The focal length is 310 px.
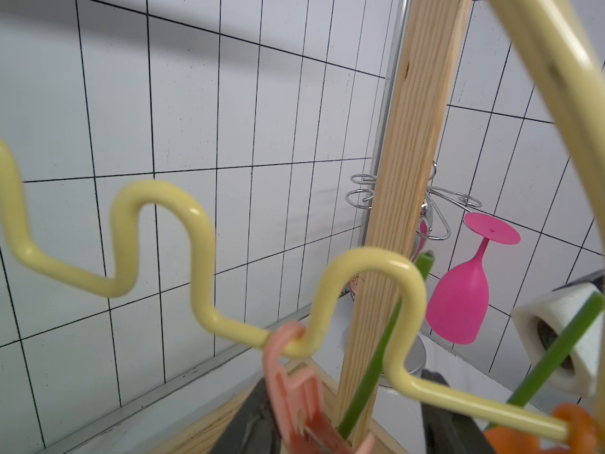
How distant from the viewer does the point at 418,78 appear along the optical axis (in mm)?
239

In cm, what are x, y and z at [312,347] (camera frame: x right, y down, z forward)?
(0.3, 3.0, 8.4)

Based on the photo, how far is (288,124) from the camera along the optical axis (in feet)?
1.615

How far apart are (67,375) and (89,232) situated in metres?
0.159

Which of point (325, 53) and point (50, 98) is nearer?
point (50, 98)

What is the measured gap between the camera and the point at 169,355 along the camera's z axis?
496mm

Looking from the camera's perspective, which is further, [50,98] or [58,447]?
[58,447]

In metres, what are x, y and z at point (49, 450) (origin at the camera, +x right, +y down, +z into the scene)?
(-0.285, 0.238, 0.409)

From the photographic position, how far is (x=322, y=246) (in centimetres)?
65.7

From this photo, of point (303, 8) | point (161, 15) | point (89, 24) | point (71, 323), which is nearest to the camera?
point (89, 24)

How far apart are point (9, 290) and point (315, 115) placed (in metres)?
0.425

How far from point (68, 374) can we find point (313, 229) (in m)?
0.393

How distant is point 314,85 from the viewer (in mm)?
495

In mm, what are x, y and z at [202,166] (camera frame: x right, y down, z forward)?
(-129, -76, 428)

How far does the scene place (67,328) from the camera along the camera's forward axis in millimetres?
385

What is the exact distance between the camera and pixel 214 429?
37.8cm

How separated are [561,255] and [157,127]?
621mm

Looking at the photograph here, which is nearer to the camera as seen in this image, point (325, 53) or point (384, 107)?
point (325, 53)

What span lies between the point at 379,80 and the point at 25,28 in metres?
0.512

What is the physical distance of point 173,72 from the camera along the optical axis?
36.4 centimetres

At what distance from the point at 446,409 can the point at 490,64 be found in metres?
0.584

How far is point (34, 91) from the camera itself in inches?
11.91

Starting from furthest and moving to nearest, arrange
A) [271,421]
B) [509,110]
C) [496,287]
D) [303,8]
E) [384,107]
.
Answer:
[384,107] > [496,287] > [509,110] > [303,8] > [271,421]
